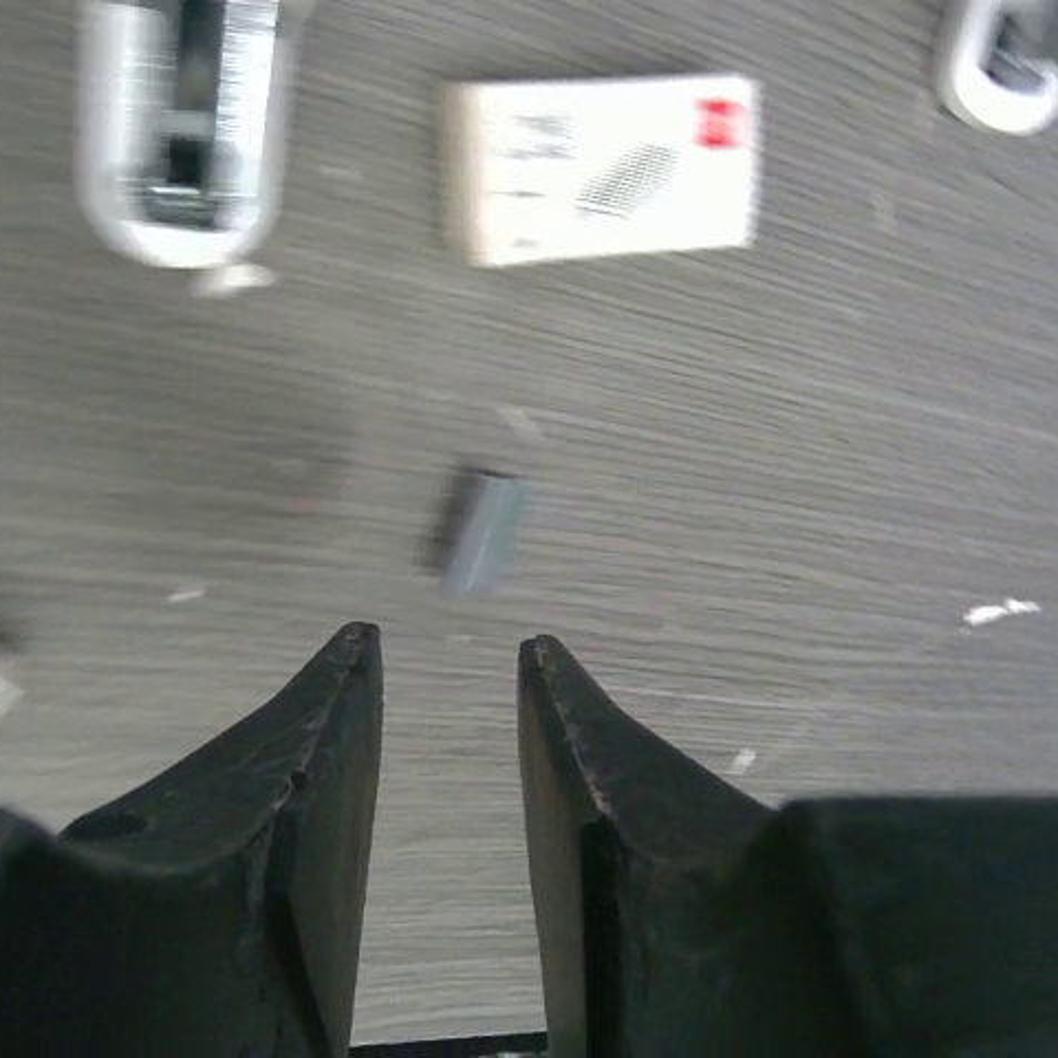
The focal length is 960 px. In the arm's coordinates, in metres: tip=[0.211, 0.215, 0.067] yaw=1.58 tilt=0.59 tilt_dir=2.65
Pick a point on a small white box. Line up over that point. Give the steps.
Small white box: at (598, 166)
Where the gripper would land: (369, 537)
Gap right in the picture ~ 0.039 m
Gap up in the picture ~ 0.073 m
Picture right, in the arm's axes = (cos(yaw), sin(yaw)) = (cos(1.58), sin(1.58)) = (-0.009, 1.000)
Picture up, in the arm's axes = (-sin(yaw), cos(yaw)) = (-1.000, -0.009)
Move = gap right * picture right + gap up * picture up = 0.039 * (-0.009, 1.000) + 0.073 * (-1.000, -0.009) = (-0.073, 0.038) m
Goal = tip + move = (0.211, 0.215) + (-0.073, 0.038) = (0.138, 0.253) m
Distance to move = sqrt((-0.073)**2 + 0.038**2) = 0.082 m
Lined up before moving (within 0.02 m)? 0.082 >= 0.02, so no
